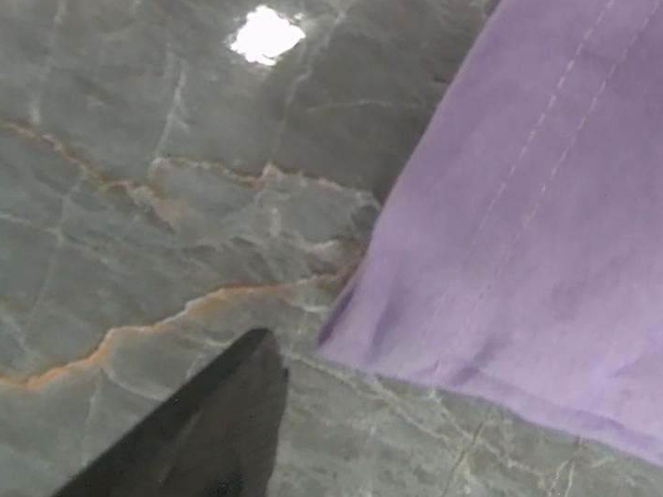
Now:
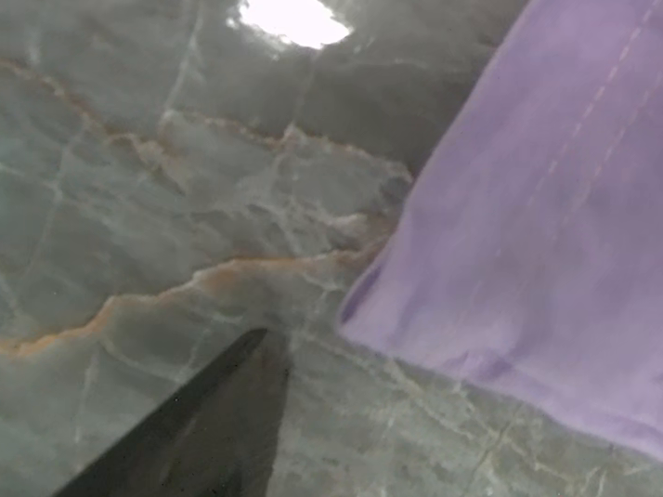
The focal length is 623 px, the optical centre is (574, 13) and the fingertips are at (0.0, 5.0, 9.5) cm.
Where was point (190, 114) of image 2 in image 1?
[178, 160]
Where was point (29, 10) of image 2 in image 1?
[30, 76]
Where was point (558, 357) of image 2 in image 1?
[520, 359]
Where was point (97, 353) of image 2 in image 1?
[100, 382]
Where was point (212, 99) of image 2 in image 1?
[196, 145]
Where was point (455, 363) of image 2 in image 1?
[427, 371]
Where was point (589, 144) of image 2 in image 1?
[534, 165]
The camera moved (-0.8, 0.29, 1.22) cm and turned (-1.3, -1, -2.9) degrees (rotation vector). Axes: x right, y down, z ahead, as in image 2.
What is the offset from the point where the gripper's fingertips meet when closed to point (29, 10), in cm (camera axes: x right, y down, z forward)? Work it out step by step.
Same point in image 1: (30, 76)
Lens distortion: small, but non-square pixels can throw off triangulation
Depth by eye ≈ 8.2 cm
Right of the camera = (x − centre x) × depth / focal length = (29 − 574) × 8.2 / 623 = -7.2 cm
Down from the camera = (y − centre y) × depth / focal length = (10 − 13) × 8.2 / 623 = 0.0 cm
Offset = (right, down, depth) − fingertips = (-7.2, 0.0, 8.2) − (0.0, 5.0, 9.5) = (-7.2, -5.0, -1.3) cm
Would closing now pinch that exact spot? no
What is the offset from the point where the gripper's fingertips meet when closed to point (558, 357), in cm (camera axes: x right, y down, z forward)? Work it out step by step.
Same point in image 1: (520, 359)
Lens distortion: small
Without the rotation = (520, 359) rotated by (1.3, 1, 2.9) degrees = (515, 337)
Disparity in x = 515 − 558 = -43 px
Pixels from centre = 515 − 574 = -59 px
Depth = (focal length × move right − pixels from centre × move ahead) / disparity = (623 × (-0.8) − (-59) × 1.22) / (-43) = (-498.4 − (-71.98)) / (-43) = -426.42 / (-43) = 9.9 cm
Right of the camera ≈ -0.3 cm
Down from the camera ≈ 5.1 cm
Offset = (right, down, depth) − fingertips = (-0.3, 5.1, 9.9) − (0.0, 5.0, 9.5) = (-0.3, 0.1, 0.4) cm
Would closing now pinch that exact spot? yes
